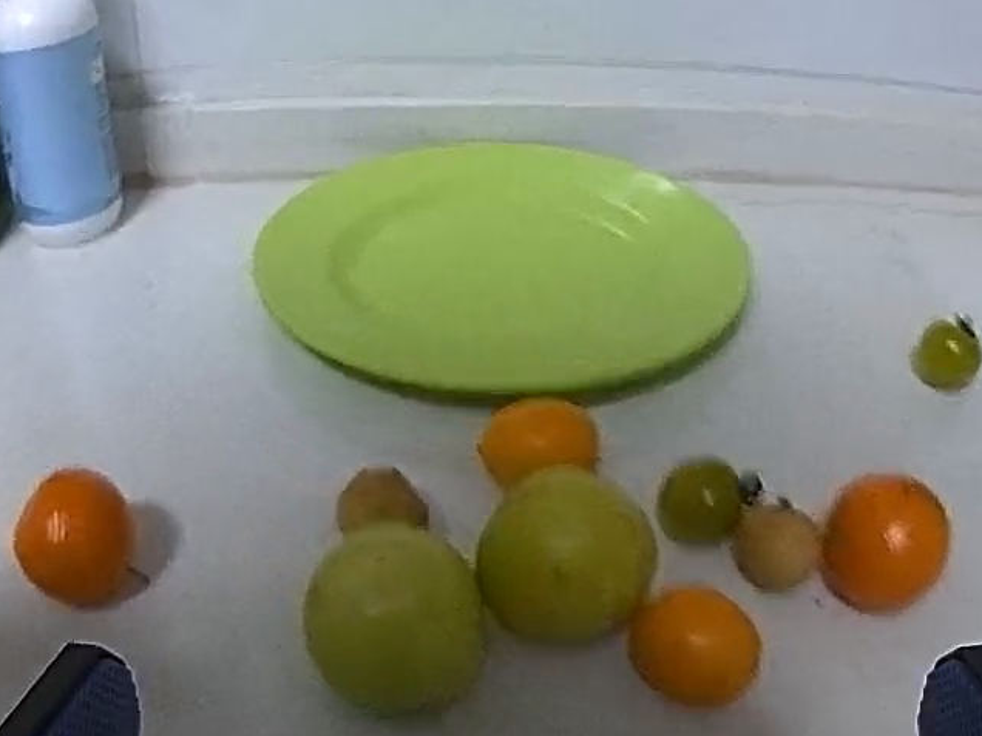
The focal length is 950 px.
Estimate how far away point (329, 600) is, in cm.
22.9
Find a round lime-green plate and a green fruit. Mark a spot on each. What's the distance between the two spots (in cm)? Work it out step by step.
Round lime-green plate: at (477, 270), depth ≈ 42.5 cm
Green fruit: at (562, 562), depth ≈ 24.0 cm
Gap across the image ≈ 9.8 cm
Depth gap = 42.5 - 24.0 = 18.5 cm
Straight-line distance = √(gap across the image² + depth gap²) = √(9.8² + 18.5²) = 20.9 cm
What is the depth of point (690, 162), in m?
0.53
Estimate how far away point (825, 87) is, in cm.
51.5
